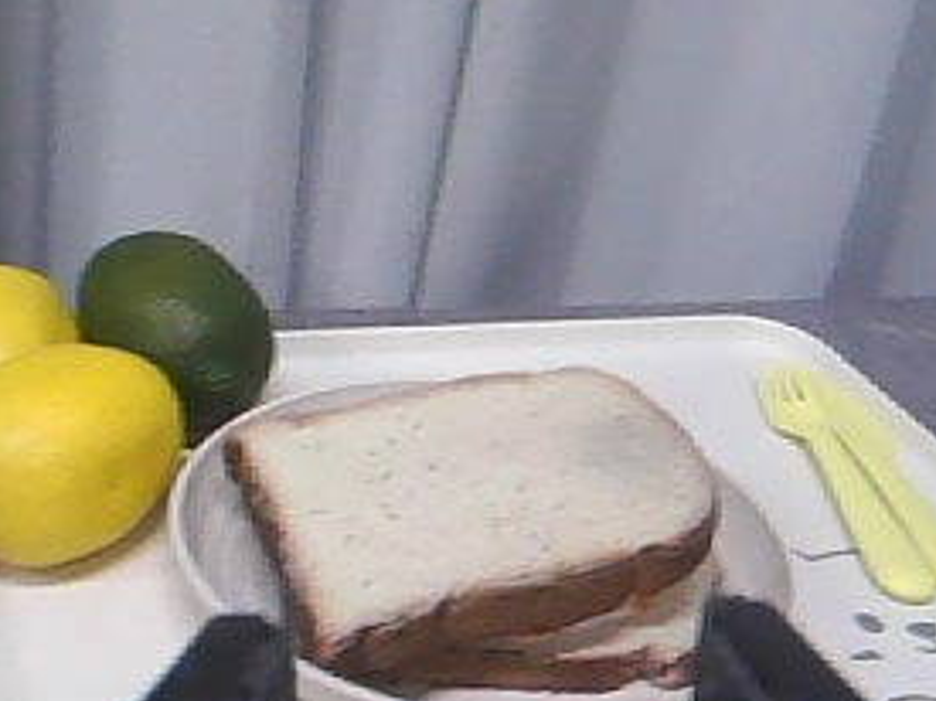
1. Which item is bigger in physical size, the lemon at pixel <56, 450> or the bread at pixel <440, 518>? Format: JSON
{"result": "bread"}
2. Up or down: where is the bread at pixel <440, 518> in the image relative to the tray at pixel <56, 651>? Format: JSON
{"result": "up"}
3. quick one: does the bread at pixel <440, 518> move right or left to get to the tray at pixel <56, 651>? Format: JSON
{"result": "left"}
